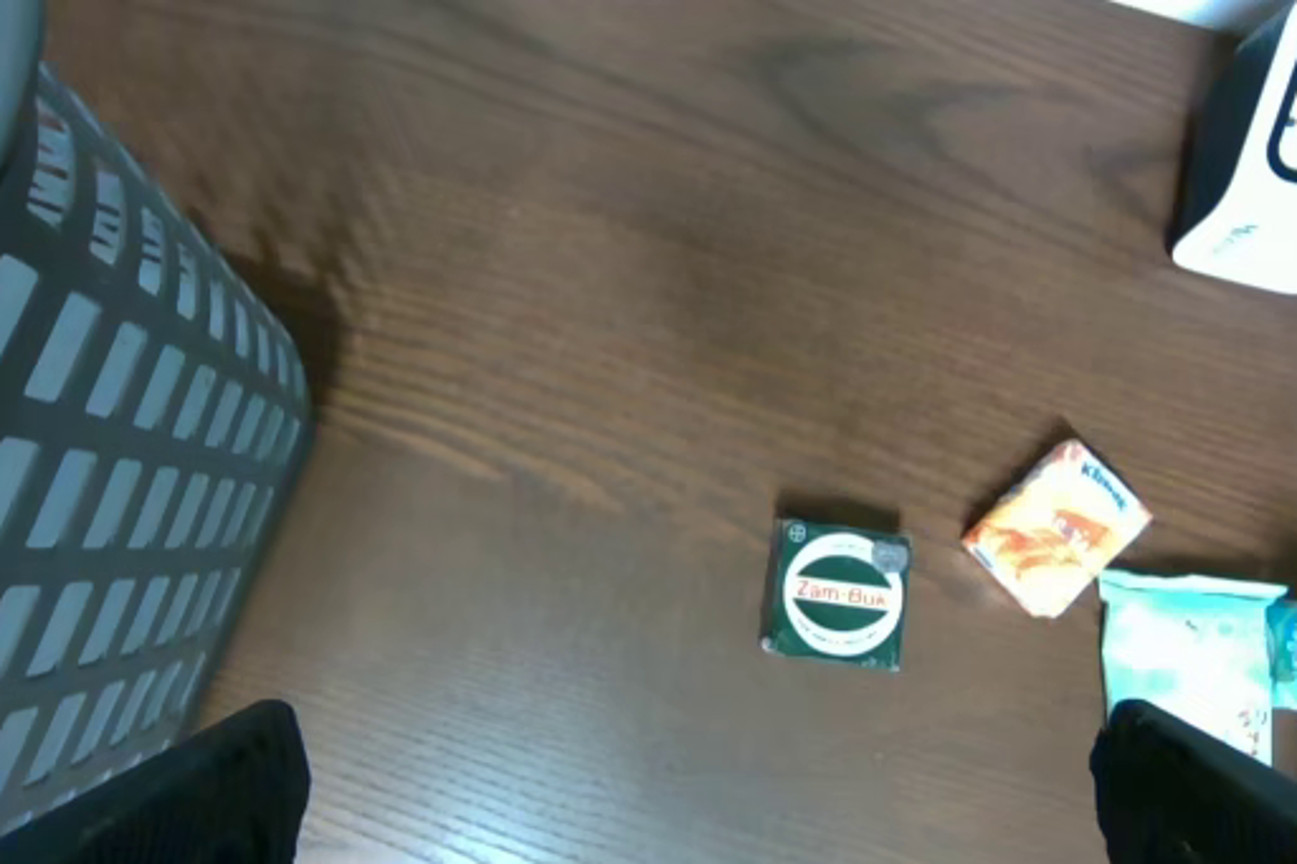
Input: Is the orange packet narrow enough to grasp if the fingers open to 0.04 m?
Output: No
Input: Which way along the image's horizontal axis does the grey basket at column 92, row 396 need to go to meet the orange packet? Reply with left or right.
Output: Right
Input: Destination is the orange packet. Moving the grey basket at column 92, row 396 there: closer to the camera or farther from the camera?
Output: Farther
